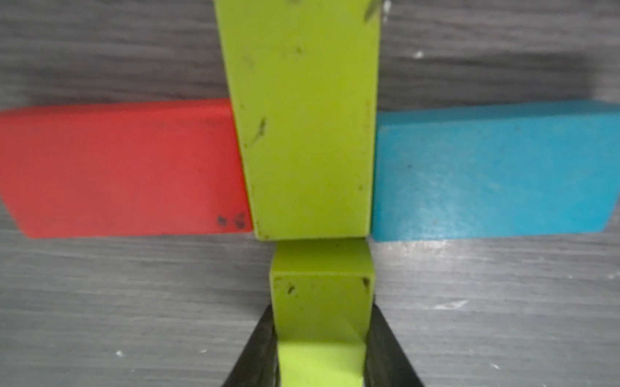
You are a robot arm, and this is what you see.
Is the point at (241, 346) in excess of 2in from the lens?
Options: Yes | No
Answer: Yes
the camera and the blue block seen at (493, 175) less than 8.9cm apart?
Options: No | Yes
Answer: Yes
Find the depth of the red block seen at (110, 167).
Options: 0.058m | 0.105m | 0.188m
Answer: 0.058m
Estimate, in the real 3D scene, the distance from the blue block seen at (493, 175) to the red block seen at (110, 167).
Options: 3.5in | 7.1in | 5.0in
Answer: 3.5in
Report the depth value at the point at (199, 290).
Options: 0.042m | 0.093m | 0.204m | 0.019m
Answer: 0.093m
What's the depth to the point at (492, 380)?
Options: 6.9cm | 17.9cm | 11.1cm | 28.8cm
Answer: 11.1cm
